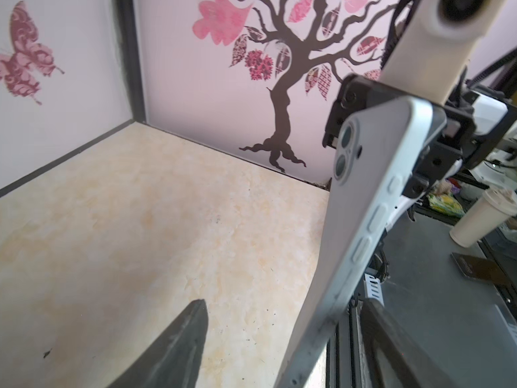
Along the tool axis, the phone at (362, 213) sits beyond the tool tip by 14 millimetres.
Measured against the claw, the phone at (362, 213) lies right.
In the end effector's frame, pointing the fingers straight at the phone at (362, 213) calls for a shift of 33 millimetres to the right and 38 millimetres up.
